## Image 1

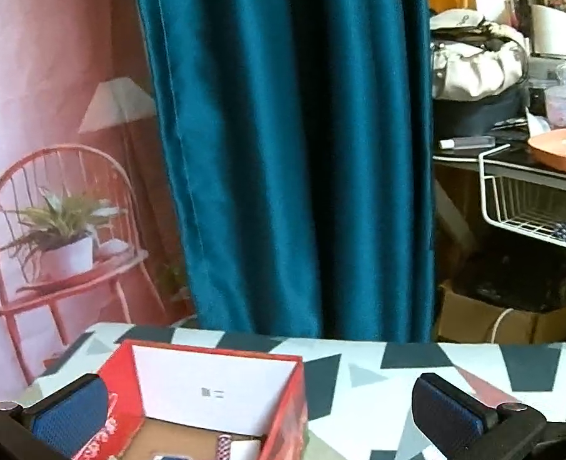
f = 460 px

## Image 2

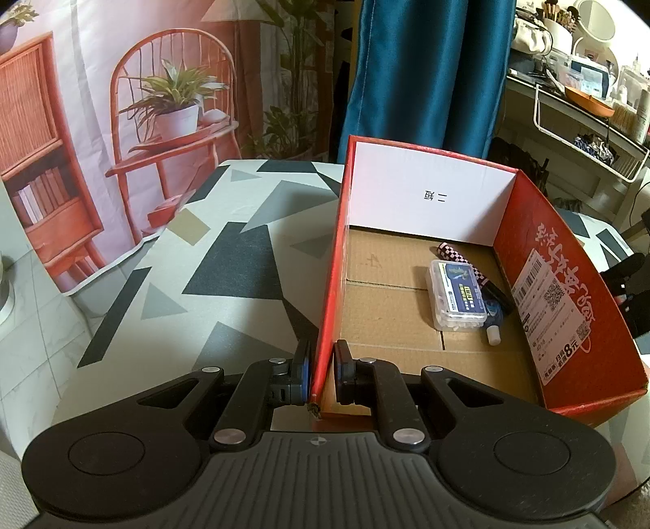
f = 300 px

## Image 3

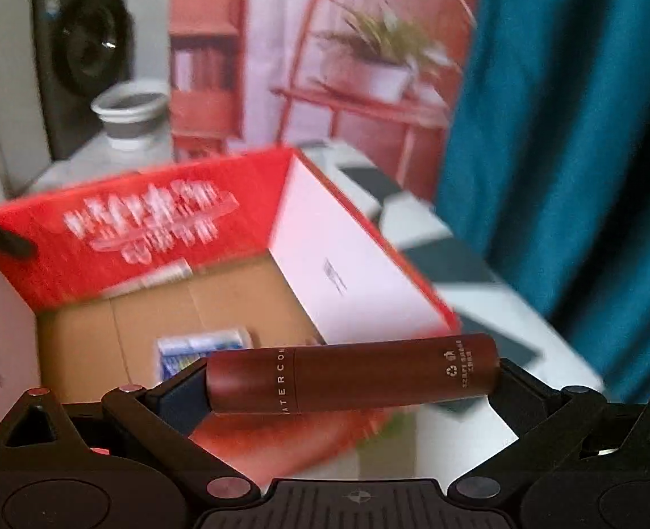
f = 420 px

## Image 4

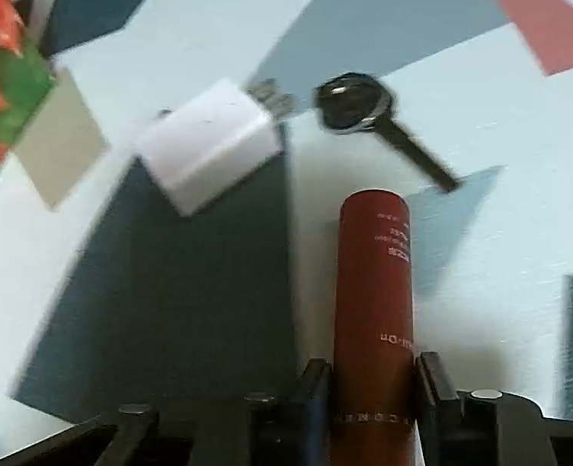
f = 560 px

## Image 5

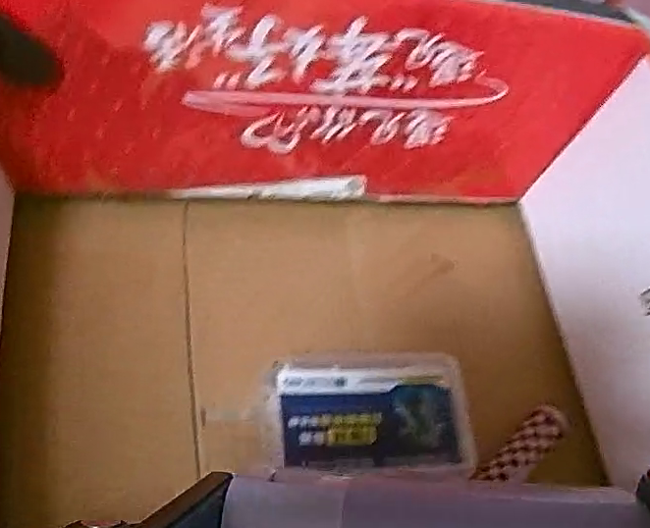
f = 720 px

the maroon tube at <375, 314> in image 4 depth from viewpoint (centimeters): 14
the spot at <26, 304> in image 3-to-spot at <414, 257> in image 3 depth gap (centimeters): 16
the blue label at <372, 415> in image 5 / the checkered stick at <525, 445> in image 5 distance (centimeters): 7
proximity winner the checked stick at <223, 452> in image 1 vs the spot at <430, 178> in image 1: checked stick at <223, 452> in image 1
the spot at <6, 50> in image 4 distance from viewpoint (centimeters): 25
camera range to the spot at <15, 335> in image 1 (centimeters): 105
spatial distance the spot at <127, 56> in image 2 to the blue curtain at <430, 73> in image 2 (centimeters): 71
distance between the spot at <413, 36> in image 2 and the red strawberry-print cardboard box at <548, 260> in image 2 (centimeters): 57
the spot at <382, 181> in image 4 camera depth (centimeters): 21
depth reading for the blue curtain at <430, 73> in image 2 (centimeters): 54
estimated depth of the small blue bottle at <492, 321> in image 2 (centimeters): 26
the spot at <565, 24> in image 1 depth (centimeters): 82
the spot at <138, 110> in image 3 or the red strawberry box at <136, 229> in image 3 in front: red strawberry box at <136, 229> in image 3
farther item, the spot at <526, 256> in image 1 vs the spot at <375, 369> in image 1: spot at <526, 256> in image 1
